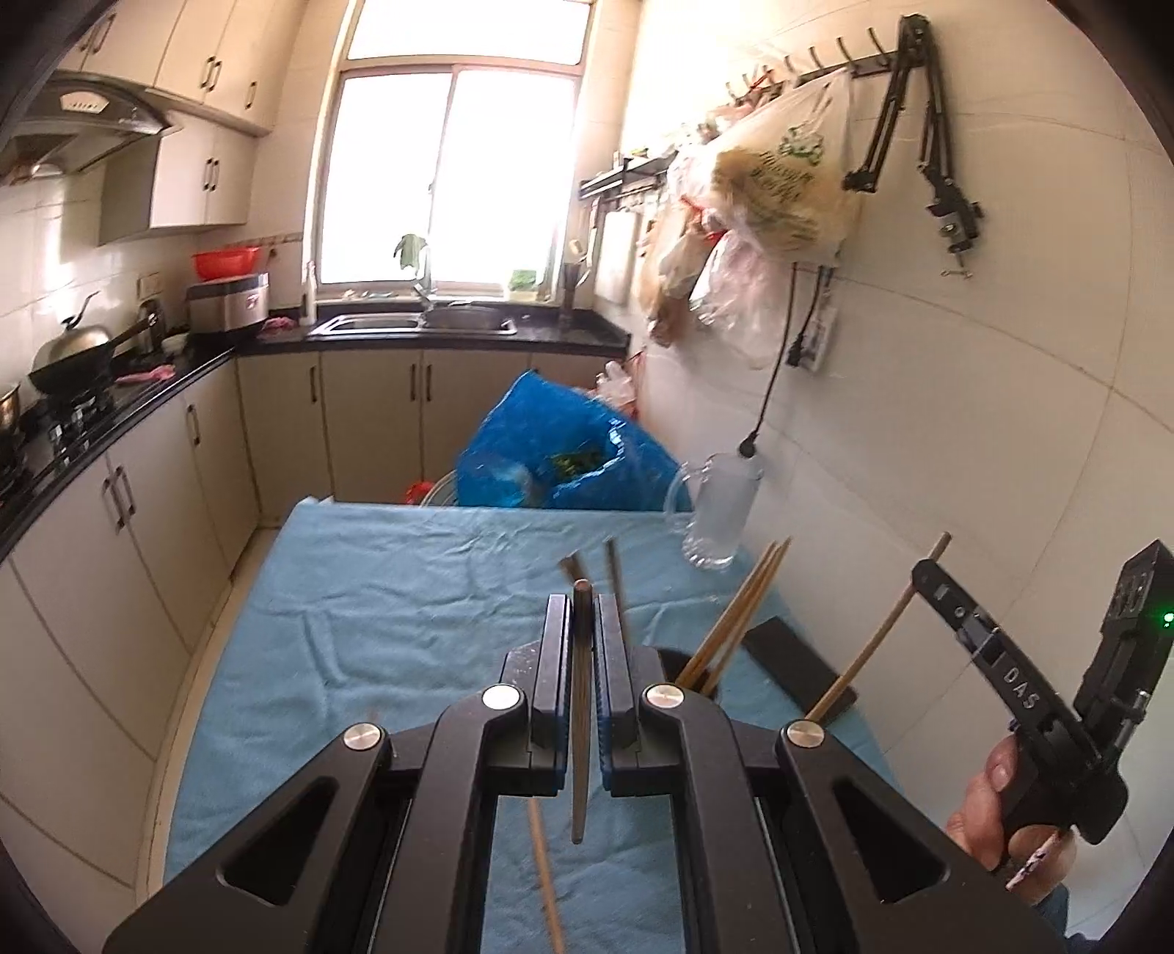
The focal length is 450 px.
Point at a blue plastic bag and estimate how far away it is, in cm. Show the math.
Pixel: (558, 452)
Edge pixels: (471, 438), (659, 444)
Apparent size = sqrt((659 - 471)^2 + (444 - 438)^2) = 188 px
Actual size ≈ 38.6 cm
Depth = focal length * actual size / apparent size = 450 * 38.6 / 188 = 92.4 cm
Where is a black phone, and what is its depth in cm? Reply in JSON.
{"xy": [800, 661], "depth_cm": 47.5}
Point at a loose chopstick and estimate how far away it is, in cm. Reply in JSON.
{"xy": [545, 874], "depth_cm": 25.0}
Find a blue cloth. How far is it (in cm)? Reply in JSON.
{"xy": [412, 588], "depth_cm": 51.1}
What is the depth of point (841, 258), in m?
0.562
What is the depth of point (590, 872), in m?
0.258
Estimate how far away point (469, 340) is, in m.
1.419
